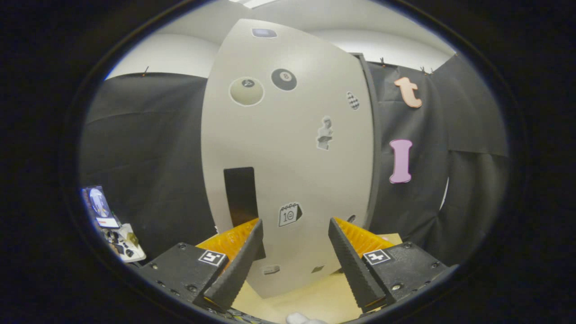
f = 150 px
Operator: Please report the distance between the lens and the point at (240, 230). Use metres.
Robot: Depth: 0.115 m.
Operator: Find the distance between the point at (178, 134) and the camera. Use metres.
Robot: Roughly 0.769 m.
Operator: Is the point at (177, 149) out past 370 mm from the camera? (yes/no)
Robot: Yes
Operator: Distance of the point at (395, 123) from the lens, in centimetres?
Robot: Around 61.8 cm.
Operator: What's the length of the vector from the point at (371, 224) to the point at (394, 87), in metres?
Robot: ~0.967 m
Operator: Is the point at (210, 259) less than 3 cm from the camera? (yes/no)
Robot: No
